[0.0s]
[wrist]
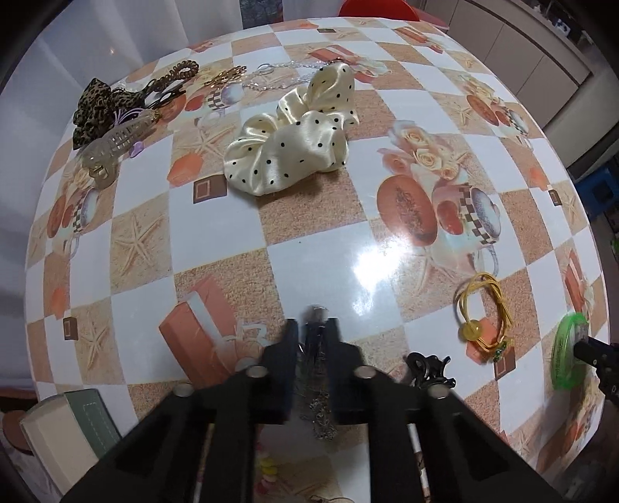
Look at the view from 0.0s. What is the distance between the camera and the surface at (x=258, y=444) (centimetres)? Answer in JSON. {"answer_cm": 11.1}
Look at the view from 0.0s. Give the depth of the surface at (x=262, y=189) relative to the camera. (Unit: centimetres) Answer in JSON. {"answer_cm": 13.5}
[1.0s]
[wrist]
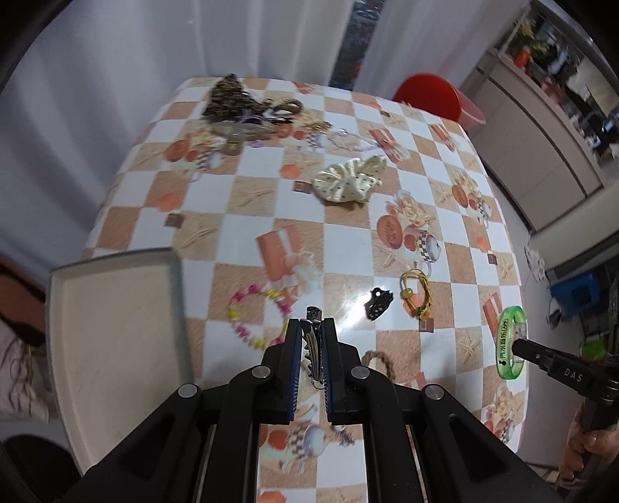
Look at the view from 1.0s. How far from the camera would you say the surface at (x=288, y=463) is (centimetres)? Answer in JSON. {"answer_cm": 19.4}
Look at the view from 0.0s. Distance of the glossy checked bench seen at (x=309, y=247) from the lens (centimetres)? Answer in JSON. {"answer_cm": 14.1}
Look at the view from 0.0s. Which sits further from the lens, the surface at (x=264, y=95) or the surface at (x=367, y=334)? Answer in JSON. {"answer": "surface at (x=264, y=95)"}
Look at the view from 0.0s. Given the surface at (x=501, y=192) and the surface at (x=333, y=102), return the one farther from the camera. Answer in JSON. {"answer": "surface at (x=501, y=192)"}
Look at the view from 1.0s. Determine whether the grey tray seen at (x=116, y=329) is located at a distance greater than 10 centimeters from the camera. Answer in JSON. {"answer": true}
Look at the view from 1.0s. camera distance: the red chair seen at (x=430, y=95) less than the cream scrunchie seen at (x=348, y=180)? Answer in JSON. {"answer": false}
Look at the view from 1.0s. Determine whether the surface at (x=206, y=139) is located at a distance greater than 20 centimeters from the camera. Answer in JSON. {"answer": true}
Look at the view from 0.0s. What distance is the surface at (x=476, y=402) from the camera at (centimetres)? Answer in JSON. {"answer_cm": 11.6}
